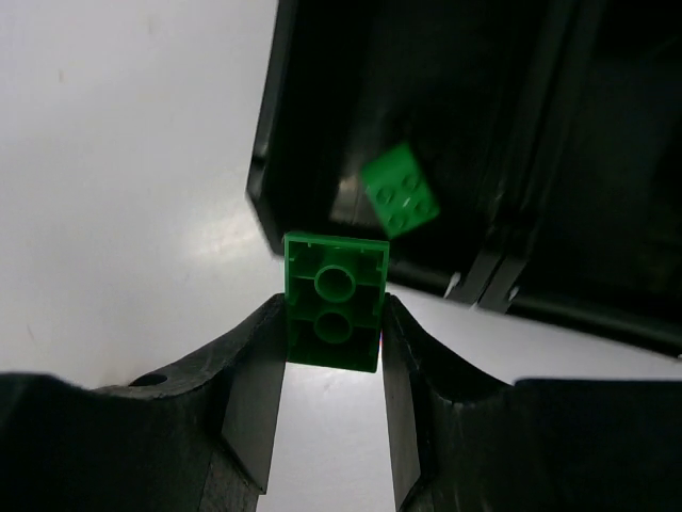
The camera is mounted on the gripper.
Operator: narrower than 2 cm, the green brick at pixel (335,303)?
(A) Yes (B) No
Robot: (B) No
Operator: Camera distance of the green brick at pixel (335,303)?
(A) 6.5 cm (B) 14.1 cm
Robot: (B) 14.1 cm
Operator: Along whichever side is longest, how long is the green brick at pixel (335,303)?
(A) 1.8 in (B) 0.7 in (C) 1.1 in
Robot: (A) 1.8 in
